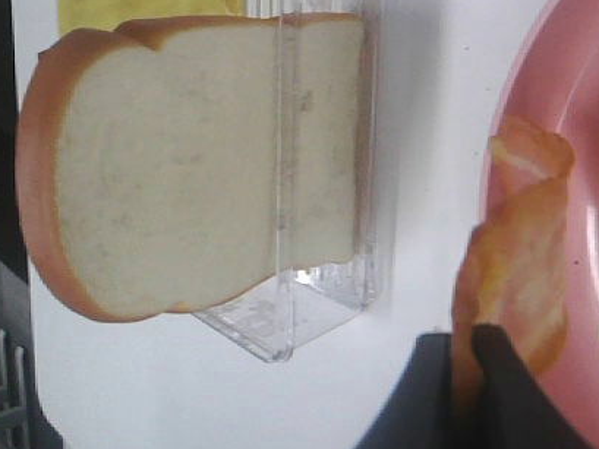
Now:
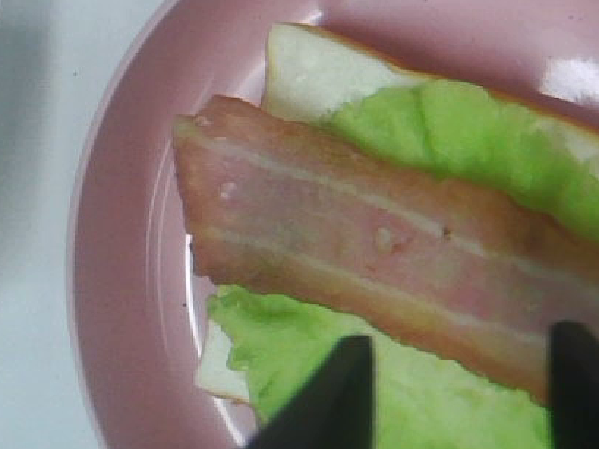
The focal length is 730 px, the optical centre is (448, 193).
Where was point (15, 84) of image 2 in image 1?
[413, 61]
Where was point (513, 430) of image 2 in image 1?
out of view
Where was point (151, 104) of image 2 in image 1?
[552, 68]
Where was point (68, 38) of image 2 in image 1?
[460, 15]
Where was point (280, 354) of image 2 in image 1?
out of view
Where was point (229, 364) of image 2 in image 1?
out of view
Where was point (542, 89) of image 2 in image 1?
out of view
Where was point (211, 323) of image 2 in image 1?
out of view
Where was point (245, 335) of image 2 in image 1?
out of view
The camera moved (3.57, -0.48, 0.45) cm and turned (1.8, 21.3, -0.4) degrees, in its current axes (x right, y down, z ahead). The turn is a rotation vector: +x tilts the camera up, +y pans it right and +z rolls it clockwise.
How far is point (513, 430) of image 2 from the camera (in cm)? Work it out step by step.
Match in image 1: out of view, so can't triangulate
Estimated depth: about 17.7 cm
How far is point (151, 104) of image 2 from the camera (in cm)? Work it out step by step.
Match in image 1: (552, 68)
Lens distortion: small
Without the rotation = (552, 68) rotated by (-1.8, -21.3, 0.4) degrees = (278, 90)
Shift in x = 278 - 151 = 127 px
Pixels from centre = 278 - 448 = -170 px
Depth = (focal length * move right - pixels from centre * move ahead) / shift = (730 * 3.57 - (-170) * 0.45) / 127 = (2606.1 - (-76.5)) / 127 = 2682.6 / 127 = 21.1 cm
